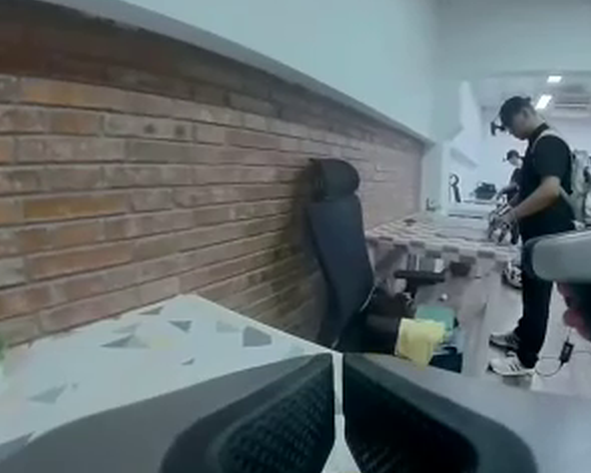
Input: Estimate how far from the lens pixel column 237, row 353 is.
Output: 56.6cm.
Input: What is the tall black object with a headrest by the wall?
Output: It is an office chair.
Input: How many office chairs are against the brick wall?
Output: Just one
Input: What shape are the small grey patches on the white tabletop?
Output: Triangular
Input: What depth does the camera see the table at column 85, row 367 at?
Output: 48.5cm.
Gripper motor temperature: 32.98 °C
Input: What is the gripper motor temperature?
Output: The gripper motor temperature is 32.98 °C.
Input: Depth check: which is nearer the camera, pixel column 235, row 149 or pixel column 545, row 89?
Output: Pixel column 235, row 149.
